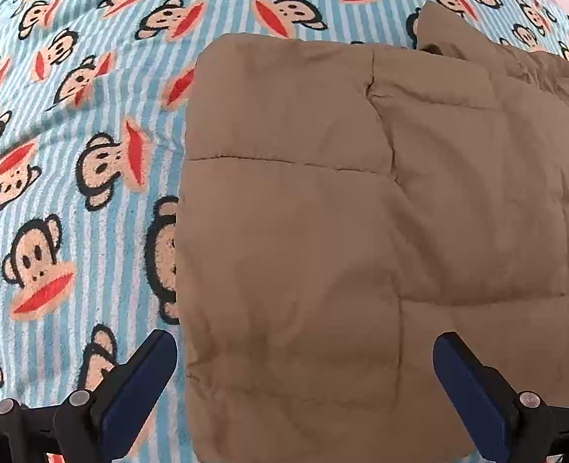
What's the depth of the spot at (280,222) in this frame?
5.8 inches
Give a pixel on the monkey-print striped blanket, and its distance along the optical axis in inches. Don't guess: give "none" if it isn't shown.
(50,182), 8.1 inches
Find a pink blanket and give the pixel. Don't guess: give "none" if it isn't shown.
none
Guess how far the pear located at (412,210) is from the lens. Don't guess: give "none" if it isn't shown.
none
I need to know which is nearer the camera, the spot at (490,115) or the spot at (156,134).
the spot at (490,115)
